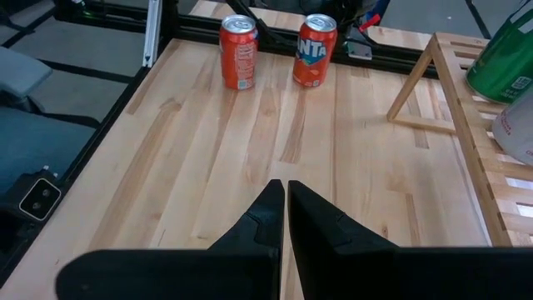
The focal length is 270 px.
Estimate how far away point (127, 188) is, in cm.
38.6
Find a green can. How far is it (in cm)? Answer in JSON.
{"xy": [500, 72], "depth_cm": 26.6}
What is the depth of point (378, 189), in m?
0.411
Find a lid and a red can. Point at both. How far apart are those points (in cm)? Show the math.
Lid: pixel (239, 24), depth ≈ 43.8 cm
Red can: pixel (317, 37), depth ≈ 44.9 cm
Gap in the image plane ≈ 13.0 cm
Depth gap = 44.9 - 43.8 = 1.1 cm
Distance = sqrt(gap in the image plane^2 + depth gap^2) = sqrt(13.0^2 + 1.1^2) = 13.0 cm
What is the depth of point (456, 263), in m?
0.035
